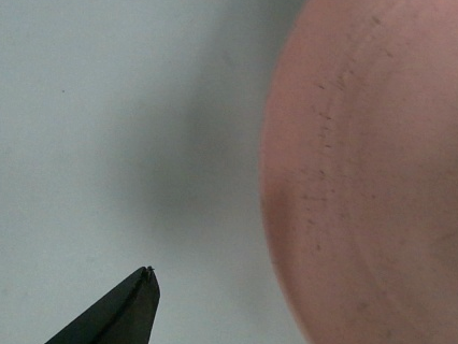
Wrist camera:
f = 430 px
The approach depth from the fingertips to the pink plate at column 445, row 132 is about 0.087 metres.
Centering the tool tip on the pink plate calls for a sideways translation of 0.059 metres to the right.
